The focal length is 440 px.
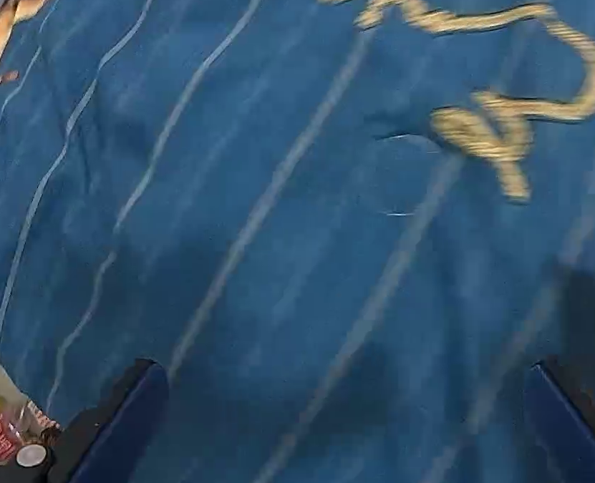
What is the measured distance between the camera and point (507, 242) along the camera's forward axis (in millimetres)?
174

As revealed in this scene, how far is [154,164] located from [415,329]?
0.150 meters

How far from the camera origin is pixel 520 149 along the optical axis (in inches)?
6.90

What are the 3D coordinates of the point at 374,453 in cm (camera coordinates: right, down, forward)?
(3.3, 9.6, 18.0)

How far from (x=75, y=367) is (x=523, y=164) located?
0.830 ft

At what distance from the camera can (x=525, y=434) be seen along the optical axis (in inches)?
6.50

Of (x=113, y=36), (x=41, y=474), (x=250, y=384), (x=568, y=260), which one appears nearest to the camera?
(x=41, y=474)

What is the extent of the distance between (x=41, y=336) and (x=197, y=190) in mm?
133

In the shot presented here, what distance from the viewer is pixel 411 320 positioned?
0.595 ft

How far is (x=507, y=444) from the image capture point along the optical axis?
0.546 feet

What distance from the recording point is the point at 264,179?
201 millimetres

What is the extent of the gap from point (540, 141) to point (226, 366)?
0.178 m

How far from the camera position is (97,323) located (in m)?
0.217

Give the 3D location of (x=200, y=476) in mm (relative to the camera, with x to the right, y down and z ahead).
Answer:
(-51, 118, 196)

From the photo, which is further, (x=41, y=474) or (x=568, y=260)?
(x=568, y=260)

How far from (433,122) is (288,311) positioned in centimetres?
10.7

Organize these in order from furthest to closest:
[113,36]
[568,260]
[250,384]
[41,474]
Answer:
[113,36]
[250,384]
[568,260]
[41,474]

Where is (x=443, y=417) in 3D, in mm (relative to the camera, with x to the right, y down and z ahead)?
(63, 78, 174)

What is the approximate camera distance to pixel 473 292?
6.93 inches

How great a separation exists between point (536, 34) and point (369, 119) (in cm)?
9.7

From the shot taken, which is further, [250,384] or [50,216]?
[50,216]

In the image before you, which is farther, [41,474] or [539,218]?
[539,218]

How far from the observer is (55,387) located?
22.0cm
